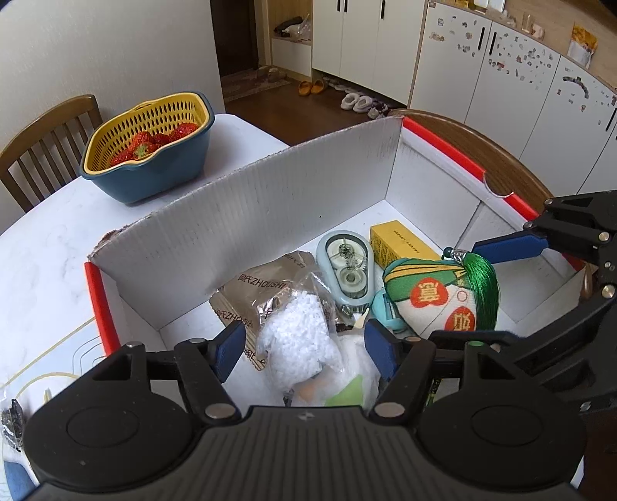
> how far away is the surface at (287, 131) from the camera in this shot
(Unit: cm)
182.3 cm
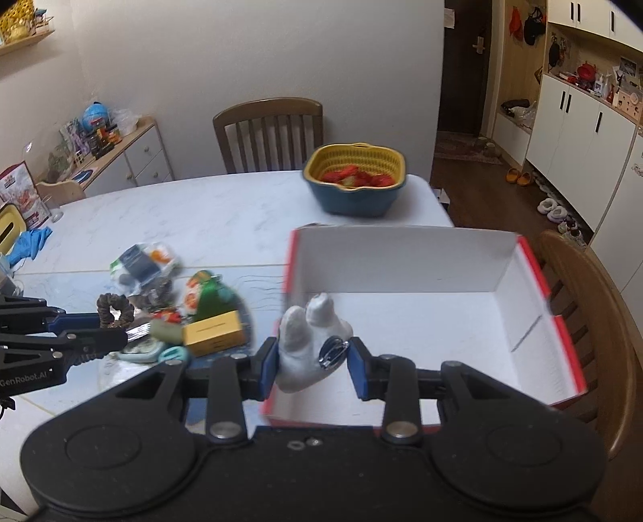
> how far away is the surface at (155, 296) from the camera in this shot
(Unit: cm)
37.9 cm
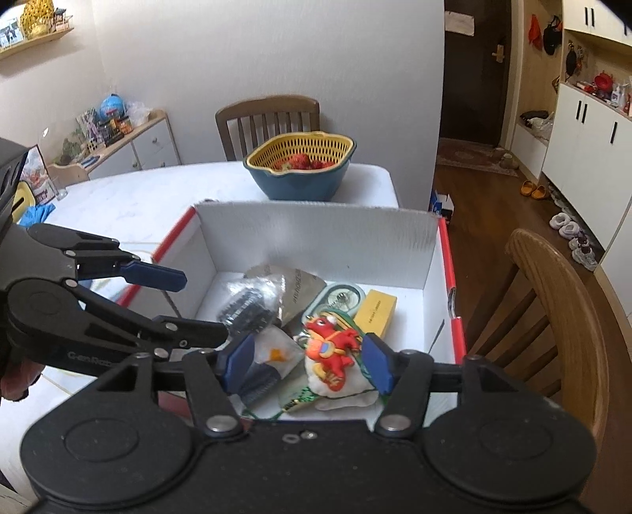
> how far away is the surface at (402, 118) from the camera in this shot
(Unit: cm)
112.3 cm
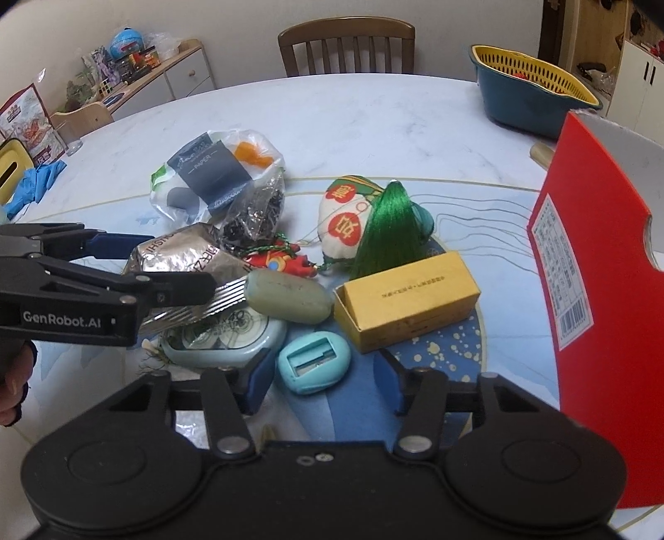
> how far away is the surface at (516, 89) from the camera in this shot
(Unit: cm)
23.5 cm
